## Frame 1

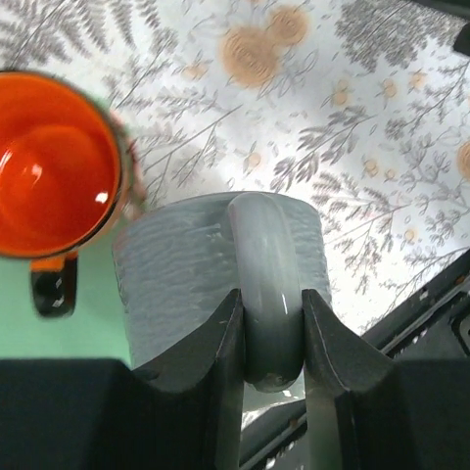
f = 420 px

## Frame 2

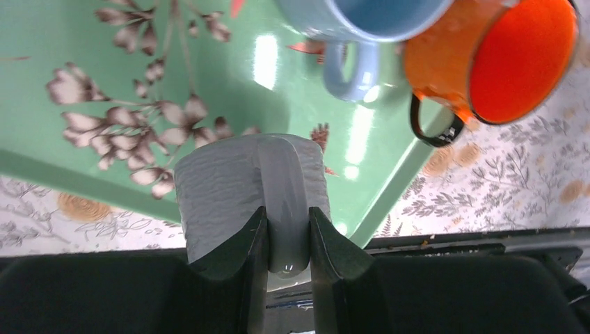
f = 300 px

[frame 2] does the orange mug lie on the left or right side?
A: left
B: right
B
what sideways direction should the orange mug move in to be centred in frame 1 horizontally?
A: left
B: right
B
